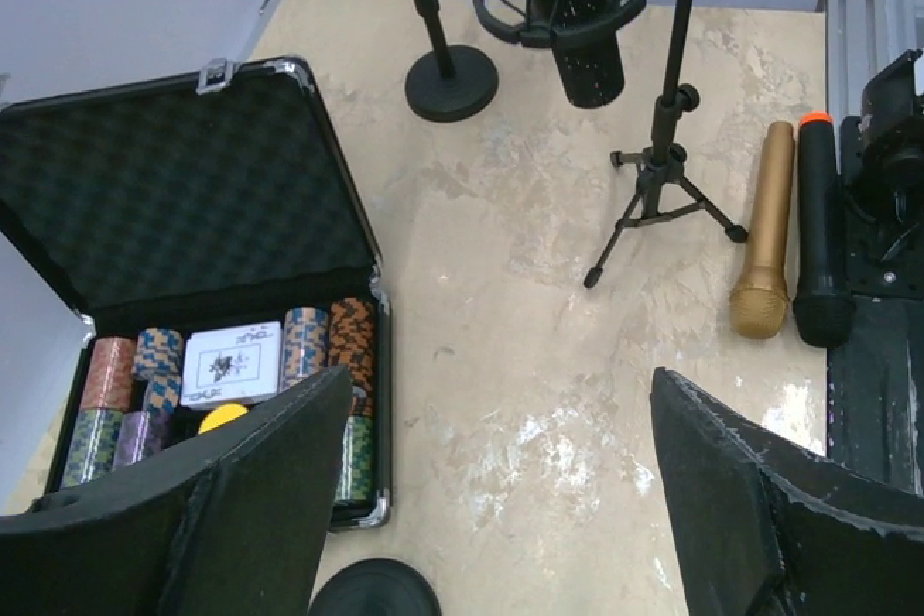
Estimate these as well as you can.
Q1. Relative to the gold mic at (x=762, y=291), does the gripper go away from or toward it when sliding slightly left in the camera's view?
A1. away from

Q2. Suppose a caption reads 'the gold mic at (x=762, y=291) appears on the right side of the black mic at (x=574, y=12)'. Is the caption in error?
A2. no

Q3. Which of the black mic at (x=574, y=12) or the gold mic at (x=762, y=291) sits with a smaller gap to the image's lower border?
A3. the gold mic

